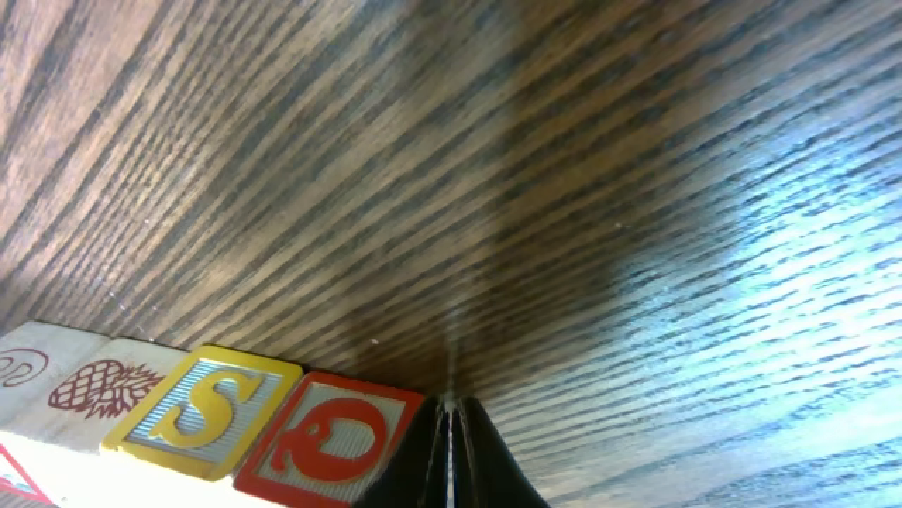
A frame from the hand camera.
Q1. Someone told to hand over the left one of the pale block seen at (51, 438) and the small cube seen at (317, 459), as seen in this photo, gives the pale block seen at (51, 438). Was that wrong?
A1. no

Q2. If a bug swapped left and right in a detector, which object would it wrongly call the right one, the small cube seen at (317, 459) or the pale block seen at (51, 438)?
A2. the pale block

